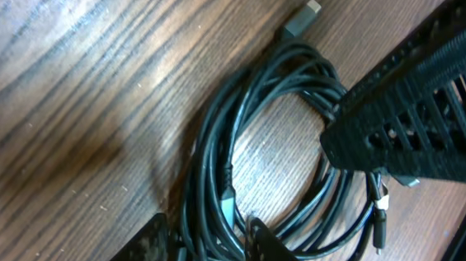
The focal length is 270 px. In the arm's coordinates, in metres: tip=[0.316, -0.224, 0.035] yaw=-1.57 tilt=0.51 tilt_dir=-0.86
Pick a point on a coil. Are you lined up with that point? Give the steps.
Coil: at (222, 151)
Going straight down, the gripper lands at: (174, 189)
Gap right in the picture ~ 0.021 m
Gap up in the picture ~ 0.021 m
Picture right, in the arm's axes = (cos(yaw), sin(yaw)) = (cos(-1.57), sin(-1.57)) = (0.001, -1.000)
Picture up, in the arm's axes = (-sin(yaw), cos(yaw)) = (1.000, 0.001)
Move = gap right * picture right + gap up * picture up = 0.021 * (0.001, -1.000) + 0.021 * (1.000, 0.001) = (0.021, -0.021) m
New position = tip + move = (0.316, -0.224) + (0.021, -0.021) = (0.337, -0.245) m
Length of the move = sqrt(0.021**2 + (-0.021)**2) = 0.030 m
Lined up (within 0.02 m)? 0.030 >= 0.02, so no
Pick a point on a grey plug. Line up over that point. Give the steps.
Grey plug: at (302, 20)
Going straight down, the gripper lands at: (174, 189)
Gap right in the picture ~ 0.073 m
Gap up in the picture ~ 0.090 m
Picture right, in the arm's axes = (cos(yaw), sin(yaw)) = (cos(-1.57), sin(-1.57)) = (0.001, -1.000)
Picture up, in the arm's axes = (-sin(yaw), cos(yaw)) = (1.000, 0.001)
Move = gap right * picture right + gap up * picture up = 0.073 * (0.001, -1.000) + 0.090 * (1.000, 0.001) = (0.090, -0.073) m
New position = tip + move = (0.316, -0.224) + (0.090, -0.073) = (0.406, -0.297) m
Length of the move = sqrt(0.090**2 + (-0.073)**2) = 0.116 m
Already lined up (within 0.02 m)? 0.116 >= 0.02, so no
